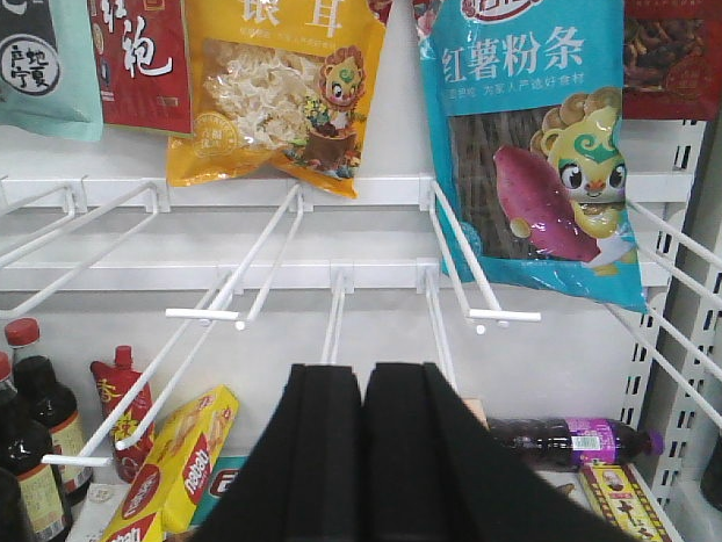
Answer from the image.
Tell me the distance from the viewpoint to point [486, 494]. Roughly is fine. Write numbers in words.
Seven centimetres
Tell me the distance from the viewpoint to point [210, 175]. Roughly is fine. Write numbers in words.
Fifty-three centimetres
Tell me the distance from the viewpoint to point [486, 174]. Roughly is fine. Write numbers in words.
Fifty-one centimetres
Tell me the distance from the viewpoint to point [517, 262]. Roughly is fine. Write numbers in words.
Fifty-three centimetres
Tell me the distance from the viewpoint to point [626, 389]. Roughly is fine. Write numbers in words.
Seventy-three centimetres
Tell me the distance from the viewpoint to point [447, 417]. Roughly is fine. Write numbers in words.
Ten centimetres
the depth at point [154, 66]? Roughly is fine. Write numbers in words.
Forty-nine centimetres
